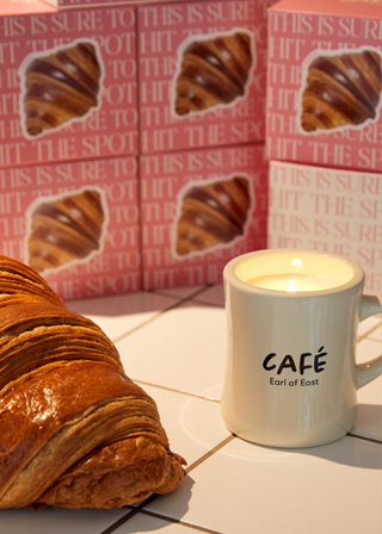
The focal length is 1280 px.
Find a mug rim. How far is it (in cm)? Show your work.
Pixel: (285, 293)
Endpoints: (223, 273), (364, 275)
Size in pixels = sqrt((364 - 223)^2 + (275 - 273)^2) = 141 px
Physical size ≈ 8.2 cm
Depth = focal length * physical size / size in pixels = 1280 * 8.2 / 141 = 74.4 cm
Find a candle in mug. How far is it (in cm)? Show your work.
Pixel: (294, 283)
Endpoints: (247, 281), (339, 284)
Size in pixels = sqrt((339 - 247)^2 + (284 - 281)^2) = 92 px
Physical size ≈ 5.5 cm
Depth = focal length * physical size / size in pixels = 1280 * 5.5 / 92 = 76.5 cm
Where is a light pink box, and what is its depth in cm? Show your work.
Pixel: (201, 212)
Endpoints: (145, 289), (258, 143)
Size in pixels = sqrt((258 - 145)^2 + (289 - 143)^2) = 185 px
Physical size ≈ 14.1 cm
Depth = focal length * physical size / size in pixels = 1280 * 14.1 / 185 = 97.6 cm
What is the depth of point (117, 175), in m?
0.95
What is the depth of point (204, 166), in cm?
96.3
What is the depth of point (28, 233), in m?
0.94
